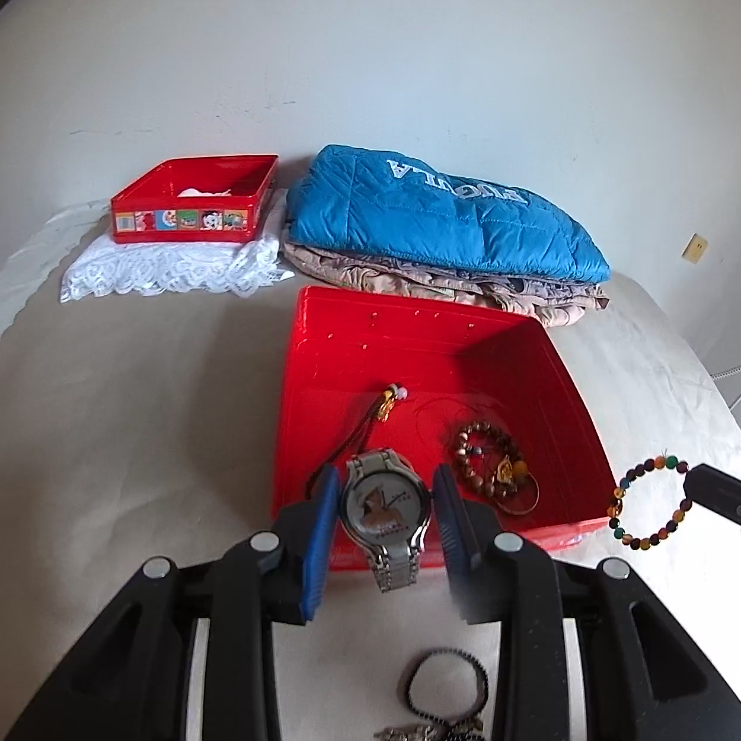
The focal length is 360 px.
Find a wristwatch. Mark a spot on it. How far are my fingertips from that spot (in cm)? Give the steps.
Where the fingertips would meet: at (386, 482), depth ≈ 13.1 cm
Wristwatch: at (386, 501), depth ≈ 11.9 cm
Ahead = object depth − fingertip depth = 11.9 − 13.1 = -1.2 cm
Right of the fingertips ≈ 0.0 cm
Down from the fingertips ≈ 0.4 cm
Distance = √(ahead² + right² + down²) = √((-1.2)² + 0.0² + 0.4²) = 1.3 cm
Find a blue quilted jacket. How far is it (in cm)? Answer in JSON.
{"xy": [370, 202], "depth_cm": 41.0}
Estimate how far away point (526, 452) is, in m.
0.326
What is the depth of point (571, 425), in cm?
30.2
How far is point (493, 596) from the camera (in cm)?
6.7
